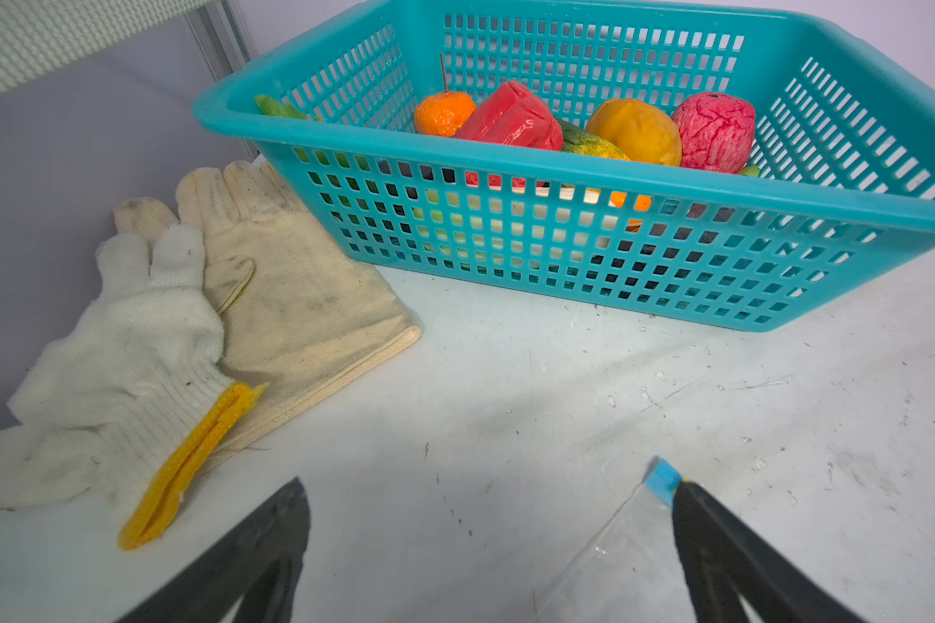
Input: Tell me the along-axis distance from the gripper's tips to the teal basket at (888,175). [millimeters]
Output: 123
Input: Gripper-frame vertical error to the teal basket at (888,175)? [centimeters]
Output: up: 5.8
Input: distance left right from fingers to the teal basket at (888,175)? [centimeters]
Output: right: 19.8
